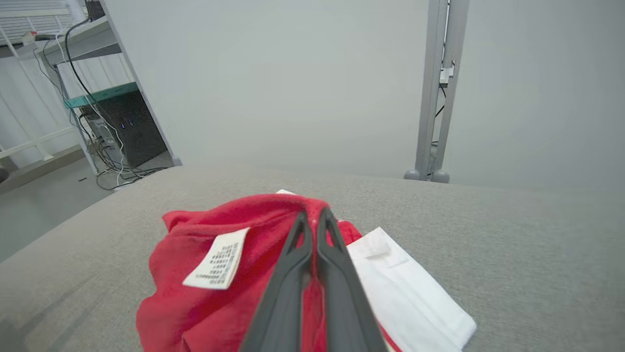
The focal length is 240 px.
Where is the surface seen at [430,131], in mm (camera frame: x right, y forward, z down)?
(301, 599, -160)

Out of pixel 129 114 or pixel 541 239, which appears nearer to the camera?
pixel 541 239

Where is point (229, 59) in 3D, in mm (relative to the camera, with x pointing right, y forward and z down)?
(-243, 707, -403)

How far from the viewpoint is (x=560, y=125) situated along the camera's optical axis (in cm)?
48.1

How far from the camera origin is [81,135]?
148.2 centimetres

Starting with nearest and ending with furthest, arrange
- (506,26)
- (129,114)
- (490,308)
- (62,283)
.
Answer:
(490,308), (62,283), (506,26), (129,114)

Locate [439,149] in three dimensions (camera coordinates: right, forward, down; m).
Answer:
(0.329, 0.614, -0.118)

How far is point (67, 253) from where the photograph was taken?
0.34m

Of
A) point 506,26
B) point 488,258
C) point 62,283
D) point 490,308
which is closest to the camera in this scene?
point 490,308

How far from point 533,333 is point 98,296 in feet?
1.36

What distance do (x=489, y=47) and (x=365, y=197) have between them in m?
0.43

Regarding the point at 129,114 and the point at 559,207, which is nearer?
the point at 559,207

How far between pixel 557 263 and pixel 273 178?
39.9 centimetres

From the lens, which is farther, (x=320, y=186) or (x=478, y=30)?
(x=478, y=30)

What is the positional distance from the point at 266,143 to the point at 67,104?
4.561 feet

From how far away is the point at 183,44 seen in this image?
0.73 meters

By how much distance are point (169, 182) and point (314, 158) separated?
418mm

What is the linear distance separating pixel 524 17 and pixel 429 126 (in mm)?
257

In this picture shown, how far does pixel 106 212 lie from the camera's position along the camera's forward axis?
43.8cm

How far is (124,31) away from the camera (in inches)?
31.09

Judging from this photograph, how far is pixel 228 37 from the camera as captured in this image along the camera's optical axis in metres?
0.67

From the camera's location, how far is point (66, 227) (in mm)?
423

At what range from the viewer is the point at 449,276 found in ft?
0.72
